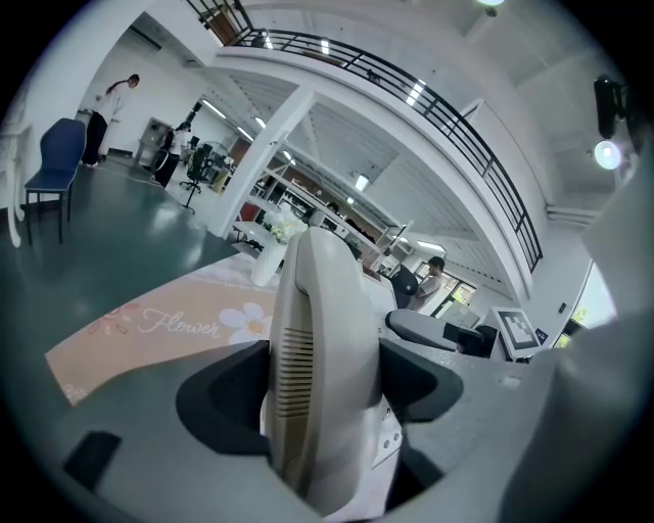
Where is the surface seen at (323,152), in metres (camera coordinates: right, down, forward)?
(-0.057, -3.032, 3.754)

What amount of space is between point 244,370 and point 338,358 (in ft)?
0.145

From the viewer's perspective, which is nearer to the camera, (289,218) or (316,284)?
(316,284)

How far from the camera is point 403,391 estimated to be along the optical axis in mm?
55

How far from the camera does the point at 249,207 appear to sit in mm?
2181

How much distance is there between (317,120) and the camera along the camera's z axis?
2.396 metres

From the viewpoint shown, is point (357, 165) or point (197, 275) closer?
point (197, 275)

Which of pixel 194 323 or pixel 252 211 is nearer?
pixel 194 323

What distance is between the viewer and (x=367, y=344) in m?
0.074

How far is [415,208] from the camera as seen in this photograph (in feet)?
10.153

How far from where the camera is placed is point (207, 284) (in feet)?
1.193

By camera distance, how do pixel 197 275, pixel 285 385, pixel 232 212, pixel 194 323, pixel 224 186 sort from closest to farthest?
pixel 285 385
pixel 194 323
pixel 197 275
pixel 232 212
pixel 224 186

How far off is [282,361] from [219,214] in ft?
7.590

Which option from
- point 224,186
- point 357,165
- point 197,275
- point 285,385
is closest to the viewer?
point 285,385

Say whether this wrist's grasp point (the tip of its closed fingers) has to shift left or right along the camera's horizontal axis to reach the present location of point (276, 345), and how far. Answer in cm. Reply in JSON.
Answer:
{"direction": "left", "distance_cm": 3.5}

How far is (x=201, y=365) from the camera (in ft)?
0.149

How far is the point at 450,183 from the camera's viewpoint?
1467 millimetres

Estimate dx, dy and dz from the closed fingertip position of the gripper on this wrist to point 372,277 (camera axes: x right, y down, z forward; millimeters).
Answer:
(55, -32, 90)

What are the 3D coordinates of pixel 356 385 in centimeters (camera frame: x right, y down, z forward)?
(1.5, 5.9, 6.1)

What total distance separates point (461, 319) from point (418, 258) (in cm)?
243.2

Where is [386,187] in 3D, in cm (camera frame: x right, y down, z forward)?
(138.4, -168.0, 314.8)

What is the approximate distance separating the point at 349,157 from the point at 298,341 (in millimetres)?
3976

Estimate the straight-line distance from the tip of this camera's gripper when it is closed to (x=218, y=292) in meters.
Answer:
0.399

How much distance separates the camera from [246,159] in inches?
62.12

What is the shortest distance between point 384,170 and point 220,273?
2.949 m

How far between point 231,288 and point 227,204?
1.855 metres

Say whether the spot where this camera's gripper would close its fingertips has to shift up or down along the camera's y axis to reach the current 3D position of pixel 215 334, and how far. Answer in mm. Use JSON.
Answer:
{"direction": "down", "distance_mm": 102}
